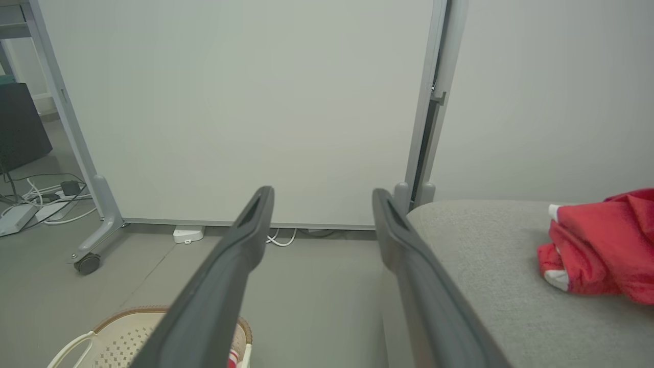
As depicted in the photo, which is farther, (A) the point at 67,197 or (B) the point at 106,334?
(A) the point at 67,197

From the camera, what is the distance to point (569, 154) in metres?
0.68

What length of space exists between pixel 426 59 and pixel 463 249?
0.47 metres

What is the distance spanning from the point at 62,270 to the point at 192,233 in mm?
387

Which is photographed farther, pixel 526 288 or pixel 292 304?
pixel 292 304

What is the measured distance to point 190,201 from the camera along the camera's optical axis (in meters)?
0.81

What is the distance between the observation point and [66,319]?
0.59m

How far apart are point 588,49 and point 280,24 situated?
2.421 ft

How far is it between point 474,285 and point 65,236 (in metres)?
1.27

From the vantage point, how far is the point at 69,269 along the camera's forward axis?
739 millimetres

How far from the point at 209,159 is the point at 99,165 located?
0.37 m

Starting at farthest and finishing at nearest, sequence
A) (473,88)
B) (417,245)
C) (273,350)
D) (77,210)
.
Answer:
(77,210), (473,88), (273,350), (417,245)

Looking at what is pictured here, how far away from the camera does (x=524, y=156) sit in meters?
0.69

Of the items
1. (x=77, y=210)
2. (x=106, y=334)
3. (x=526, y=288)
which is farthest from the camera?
(x=77, y=210)

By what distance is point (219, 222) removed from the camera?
2.754ft

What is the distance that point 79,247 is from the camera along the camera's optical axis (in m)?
0.72

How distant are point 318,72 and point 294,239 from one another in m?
0.55

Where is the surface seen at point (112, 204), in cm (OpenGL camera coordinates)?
(-71.1, -7.2, -81.6)

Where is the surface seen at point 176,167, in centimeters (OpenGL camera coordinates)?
(-45.1, 4.5, -75.4)

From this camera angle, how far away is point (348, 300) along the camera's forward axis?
2.181ft

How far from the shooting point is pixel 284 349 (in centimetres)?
55.0

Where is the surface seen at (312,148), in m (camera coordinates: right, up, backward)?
(-0.034, 0.097, -0.708)

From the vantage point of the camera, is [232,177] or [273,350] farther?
[232,177]
